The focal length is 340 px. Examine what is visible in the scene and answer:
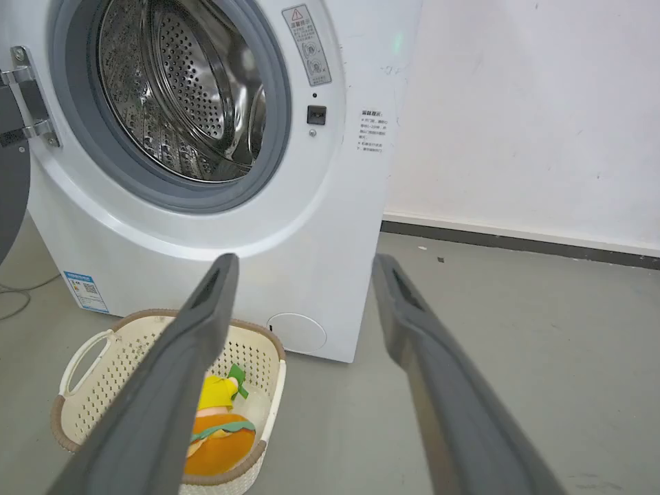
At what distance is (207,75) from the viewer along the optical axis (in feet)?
2.460

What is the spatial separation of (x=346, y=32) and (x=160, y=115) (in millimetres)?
621

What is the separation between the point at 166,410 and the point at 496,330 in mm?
852

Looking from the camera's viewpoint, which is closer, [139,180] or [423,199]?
[139,180]

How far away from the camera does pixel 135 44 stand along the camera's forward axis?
0.696 m

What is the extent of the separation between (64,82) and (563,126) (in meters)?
1.003

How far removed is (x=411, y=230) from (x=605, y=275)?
1.755 feet

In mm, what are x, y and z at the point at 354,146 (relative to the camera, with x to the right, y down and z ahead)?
(28, -120, 402)

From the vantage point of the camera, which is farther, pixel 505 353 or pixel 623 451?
pixel 505 353

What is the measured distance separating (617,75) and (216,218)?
90.0 centimetres

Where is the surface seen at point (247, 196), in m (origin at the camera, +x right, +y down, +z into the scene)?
(-0.121, -0.074, 0.484)

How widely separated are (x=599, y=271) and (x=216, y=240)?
104.6 cm

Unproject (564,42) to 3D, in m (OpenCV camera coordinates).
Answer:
(0.496, -0.435, 0.732)

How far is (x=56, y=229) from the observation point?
1.843ft

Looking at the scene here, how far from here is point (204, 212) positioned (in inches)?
20.18

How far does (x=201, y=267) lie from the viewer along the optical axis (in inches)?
21.98

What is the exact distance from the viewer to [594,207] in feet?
3.066

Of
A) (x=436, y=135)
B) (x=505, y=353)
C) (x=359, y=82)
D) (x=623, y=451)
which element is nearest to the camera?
(x=359, y=82)

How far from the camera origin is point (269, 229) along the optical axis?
51.1cm

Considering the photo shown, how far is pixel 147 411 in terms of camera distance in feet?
0.192

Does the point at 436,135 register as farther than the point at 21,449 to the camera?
Yes

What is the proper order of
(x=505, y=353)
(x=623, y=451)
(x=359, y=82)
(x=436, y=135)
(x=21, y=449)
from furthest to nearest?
(x=436, y=135)
(x=505, y=353)
(x=623, y=451)
(x=21, y=449)
(x=359, y=82)

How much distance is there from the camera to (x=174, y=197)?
50.9 cm
